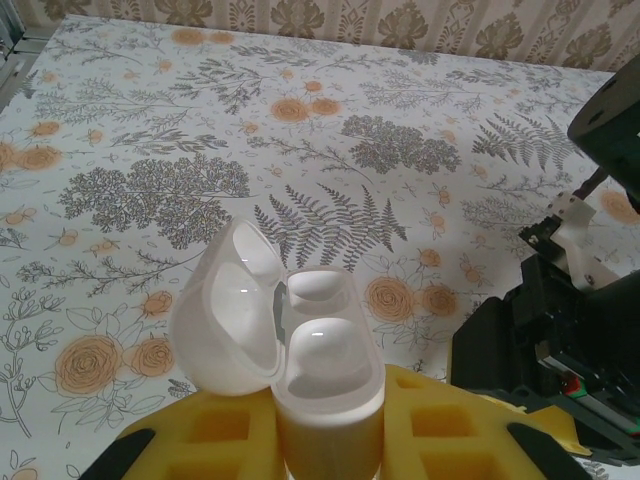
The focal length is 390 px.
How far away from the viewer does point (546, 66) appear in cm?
56.3

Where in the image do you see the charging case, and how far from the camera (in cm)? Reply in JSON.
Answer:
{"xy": [322, 349], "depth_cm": 7.7}

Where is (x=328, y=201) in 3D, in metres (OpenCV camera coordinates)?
(0.005, -0.036, 0.359)

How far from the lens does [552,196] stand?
0.405m

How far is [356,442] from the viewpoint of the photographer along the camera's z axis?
67 mm

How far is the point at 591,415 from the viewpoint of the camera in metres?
0.171

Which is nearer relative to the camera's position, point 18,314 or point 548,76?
point 18,314

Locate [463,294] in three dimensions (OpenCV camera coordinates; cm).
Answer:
(11.6, 4.4, 32.1)

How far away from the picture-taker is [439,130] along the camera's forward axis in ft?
1.448

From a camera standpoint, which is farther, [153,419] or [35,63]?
[35,63]

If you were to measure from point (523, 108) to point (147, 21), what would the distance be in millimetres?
492

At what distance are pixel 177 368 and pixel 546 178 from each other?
405 millimetres

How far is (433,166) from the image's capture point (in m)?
0.405

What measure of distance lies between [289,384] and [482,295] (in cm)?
28.9

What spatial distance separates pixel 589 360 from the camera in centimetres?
16.7

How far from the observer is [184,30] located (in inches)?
19.28

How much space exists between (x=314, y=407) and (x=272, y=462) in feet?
0.035

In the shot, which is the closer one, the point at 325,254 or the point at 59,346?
the point at 59,346

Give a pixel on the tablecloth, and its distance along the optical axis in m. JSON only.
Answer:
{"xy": [150, 190], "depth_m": 0.339}
